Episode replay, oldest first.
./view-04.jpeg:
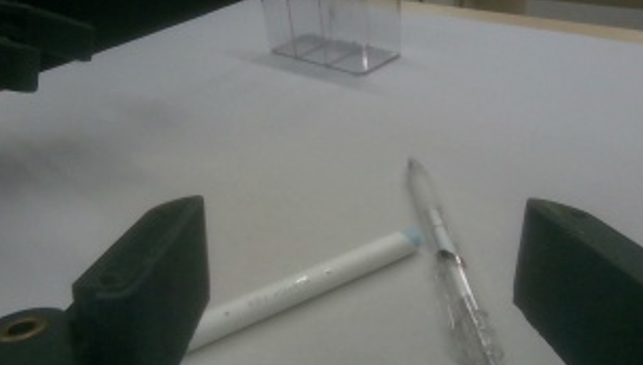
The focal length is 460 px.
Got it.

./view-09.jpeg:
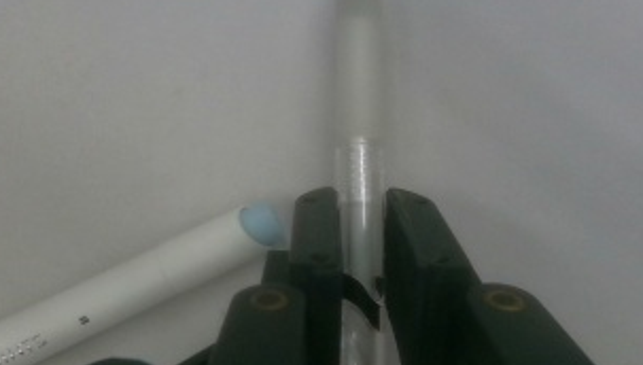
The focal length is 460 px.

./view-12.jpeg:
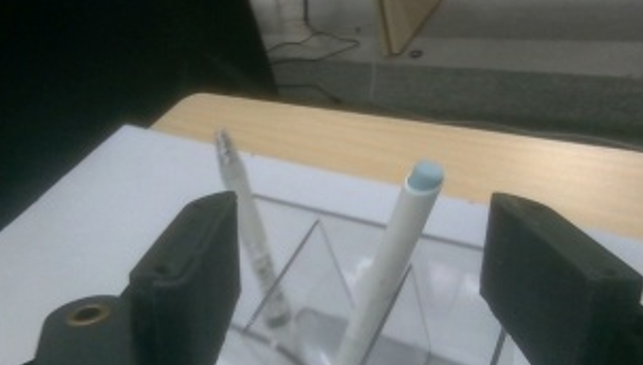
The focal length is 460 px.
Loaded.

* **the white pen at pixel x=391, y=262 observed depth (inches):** 7.0
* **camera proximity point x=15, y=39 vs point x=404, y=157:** point x=404, y=157
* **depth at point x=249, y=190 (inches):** 8.3
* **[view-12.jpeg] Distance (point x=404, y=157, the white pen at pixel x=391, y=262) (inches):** 9.0
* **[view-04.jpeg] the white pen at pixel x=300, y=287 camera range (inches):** 8.0
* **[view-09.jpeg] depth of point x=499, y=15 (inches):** 5.1
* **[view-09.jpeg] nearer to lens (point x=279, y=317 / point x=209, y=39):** point x=279, y=317
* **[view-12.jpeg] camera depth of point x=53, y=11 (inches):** 44.0
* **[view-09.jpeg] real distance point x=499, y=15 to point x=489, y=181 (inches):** 1.9
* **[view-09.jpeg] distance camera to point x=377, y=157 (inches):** 3.8
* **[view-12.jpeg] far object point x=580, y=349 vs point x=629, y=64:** point x=629, y=64
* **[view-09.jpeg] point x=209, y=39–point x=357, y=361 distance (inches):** 3.7
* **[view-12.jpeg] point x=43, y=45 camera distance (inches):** 43.7
